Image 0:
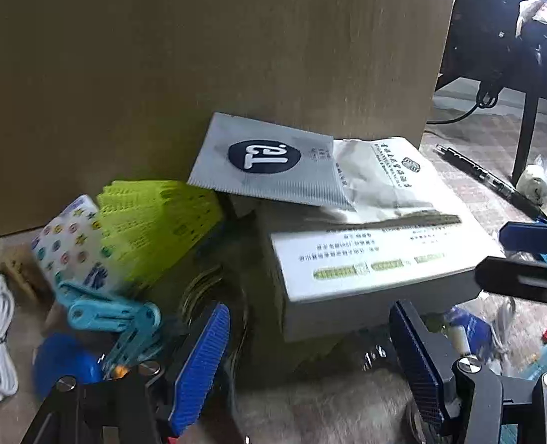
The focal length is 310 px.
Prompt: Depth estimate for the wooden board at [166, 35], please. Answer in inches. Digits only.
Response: 5.5

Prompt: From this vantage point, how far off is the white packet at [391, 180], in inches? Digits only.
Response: 6.4

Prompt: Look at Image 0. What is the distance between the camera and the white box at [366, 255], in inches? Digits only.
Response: 5.1

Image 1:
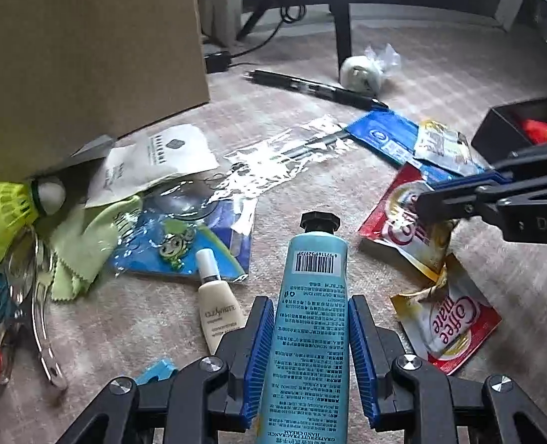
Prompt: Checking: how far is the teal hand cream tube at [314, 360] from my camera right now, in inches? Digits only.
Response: 3.8

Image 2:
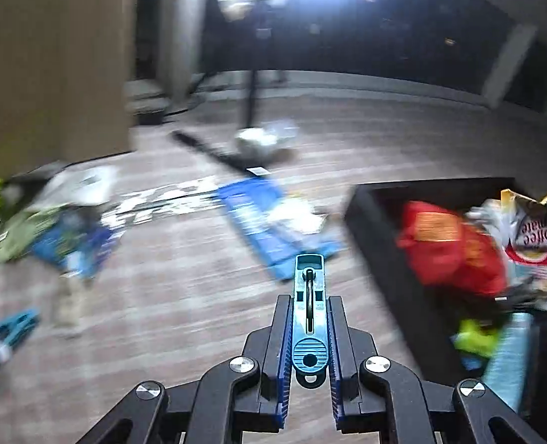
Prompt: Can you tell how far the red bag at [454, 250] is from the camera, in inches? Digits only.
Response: 9.4

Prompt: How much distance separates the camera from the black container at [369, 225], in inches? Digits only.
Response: 10.9

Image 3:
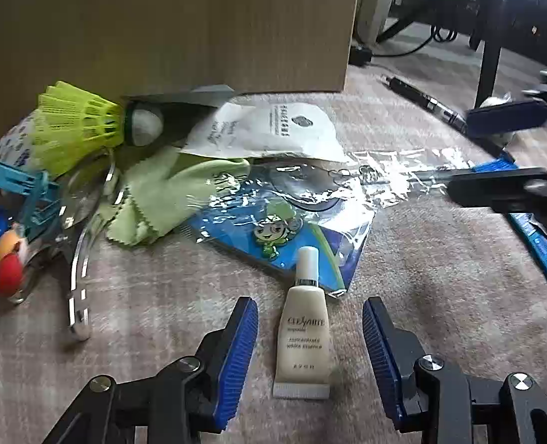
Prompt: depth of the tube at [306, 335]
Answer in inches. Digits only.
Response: 5.0

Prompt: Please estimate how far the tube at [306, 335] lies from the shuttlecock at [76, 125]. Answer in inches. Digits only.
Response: 6.6

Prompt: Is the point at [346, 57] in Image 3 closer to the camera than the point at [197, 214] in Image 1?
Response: no

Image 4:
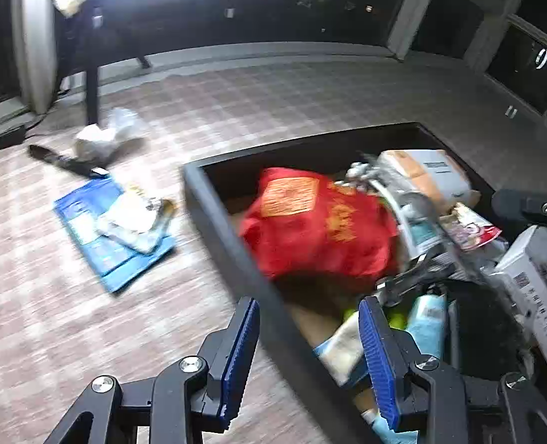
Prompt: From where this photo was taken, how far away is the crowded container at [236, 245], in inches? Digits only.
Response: 7.9

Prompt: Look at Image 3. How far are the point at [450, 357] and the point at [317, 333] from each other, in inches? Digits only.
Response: 2.9

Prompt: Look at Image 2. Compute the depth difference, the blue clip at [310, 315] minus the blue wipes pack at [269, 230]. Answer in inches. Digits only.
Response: -7.2

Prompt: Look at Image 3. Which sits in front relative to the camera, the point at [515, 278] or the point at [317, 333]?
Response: point at [317, 333]

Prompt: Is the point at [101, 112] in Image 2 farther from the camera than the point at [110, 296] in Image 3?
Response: yes

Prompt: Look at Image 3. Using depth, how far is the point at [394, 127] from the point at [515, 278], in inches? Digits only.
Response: 5.8

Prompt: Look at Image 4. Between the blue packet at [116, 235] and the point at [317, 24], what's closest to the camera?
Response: blue packet at [116, 235]

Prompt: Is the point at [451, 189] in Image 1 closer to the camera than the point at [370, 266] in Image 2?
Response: yes

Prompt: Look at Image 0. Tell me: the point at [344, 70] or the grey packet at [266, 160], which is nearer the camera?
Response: grey packet at [266, 160]

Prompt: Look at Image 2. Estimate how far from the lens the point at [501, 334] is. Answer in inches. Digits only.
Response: 8.1

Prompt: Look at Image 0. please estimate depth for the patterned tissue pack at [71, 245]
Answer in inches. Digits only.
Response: 5.9

